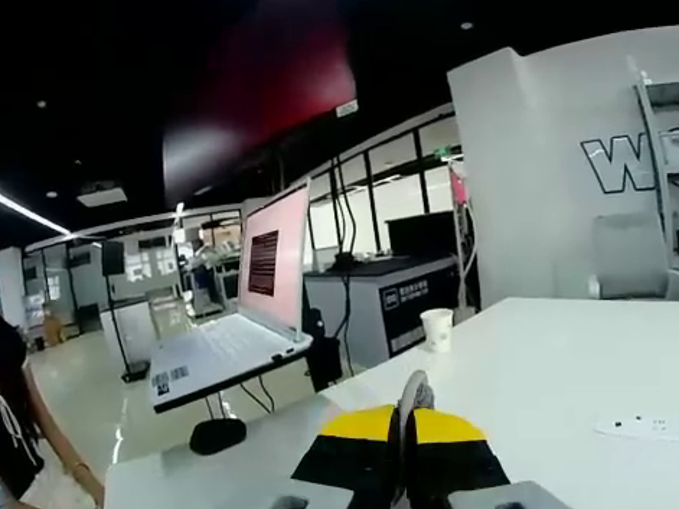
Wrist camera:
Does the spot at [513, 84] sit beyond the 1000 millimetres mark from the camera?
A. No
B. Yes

B

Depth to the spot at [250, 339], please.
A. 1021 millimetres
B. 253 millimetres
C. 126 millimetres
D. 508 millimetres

D

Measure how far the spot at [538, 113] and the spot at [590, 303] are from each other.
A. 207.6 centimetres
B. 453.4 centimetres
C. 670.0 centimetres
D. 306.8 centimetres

A

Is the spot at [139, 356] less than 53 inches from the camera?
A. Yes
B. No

B

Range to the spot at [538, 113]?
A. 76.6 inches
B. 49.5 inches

A

